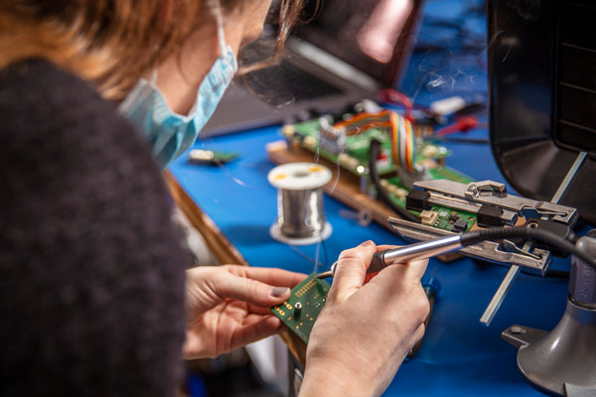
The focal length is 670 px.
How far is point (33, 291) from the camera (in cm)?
44.6
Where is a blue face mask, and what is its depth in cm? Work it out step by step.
Pixel: (172, 123)
Opposite edges: (146, 137), (235, 58)
Apparent size = √((235 − 146)² + (137 − 58)²) = 119 px
Real size ≈ 11.4 cm
Depth = focal length × real size / apparent size = 670 × 11.4 / 119 = 64.2 cm
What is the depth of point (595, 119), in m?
0.721
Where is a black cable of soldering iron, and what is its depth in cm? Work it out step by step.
Pixel: (526, 236)
Opposite edges: (462, 233), (595, 259)
Apparent size = √((595 − 462)² + (259 − 233)²) = 136 px
Real size ≈ 11.1 cm
Depth = focal length × real size / apparent size = 670 × 11.1 / 136 = 54.7 cm
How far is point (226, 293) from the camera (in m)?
0.757
